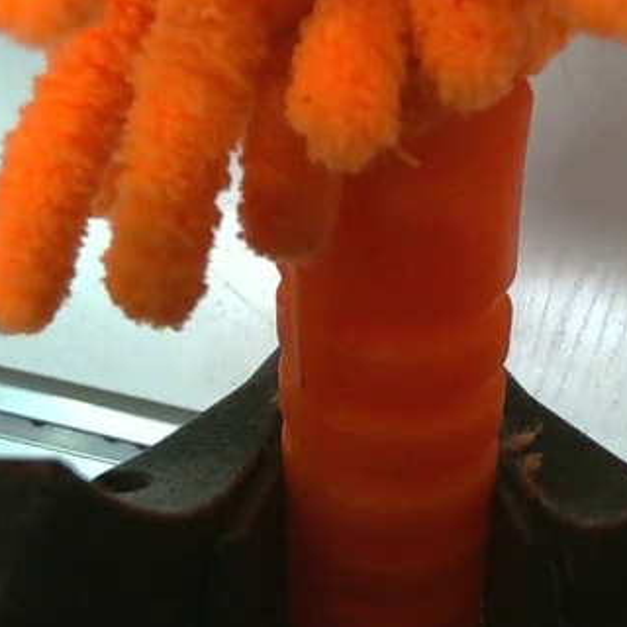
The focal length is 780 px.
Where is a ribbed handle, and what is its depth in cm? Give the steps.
Location: (394, 324)
Opposite edges: (283, 388), (500, 408)
Apparent size = sqrt((500 - 283)^2 + (408 - 388)^2) = 218 px
Real size: about 2.3 cm
Depth = focal length * real size / apparent size = 780 * 2.3 / 218 = 8.2 cm
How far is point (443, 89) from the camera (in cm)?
6.0
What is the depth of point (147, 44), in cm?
6.2
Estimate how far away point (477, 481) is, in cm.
8.3
